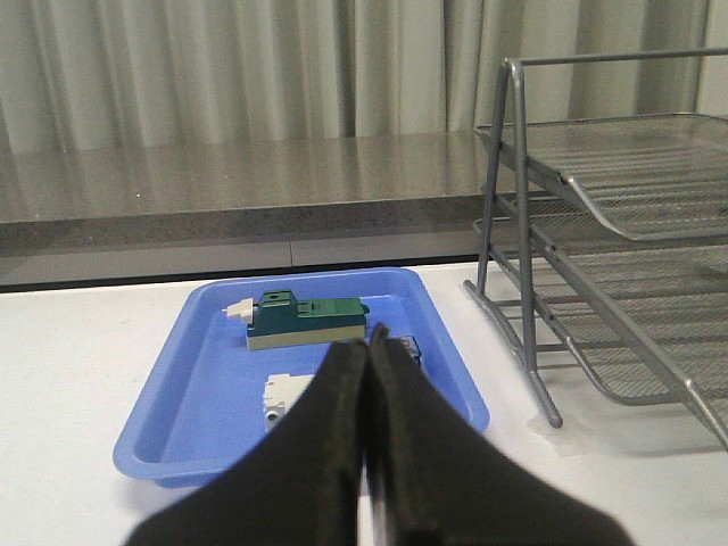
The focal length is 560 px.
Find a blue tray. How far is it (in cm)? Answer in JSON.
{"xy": [216, 386], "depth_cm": 49.5}
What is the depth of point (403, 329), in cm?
58.2
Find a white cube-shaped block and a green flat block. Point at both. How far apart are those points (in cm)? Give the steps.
White cube-shaped block: pixel (286, 393), depth: about 41.7 cm
Green flat block: pixel (304, 320), depth: about 55.0 cm
Gap across the image: about 3.7 cm
Depth gap = 55.0 - 41.7 = 13.3 cm
Distance = sqrt(gap across the image^2 + depth gap^2) = sqrt(3.7^2 + 13.3^2) = 13.8 cm
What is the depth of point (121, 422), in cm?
45.9
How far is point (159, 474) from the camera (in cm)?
35.6
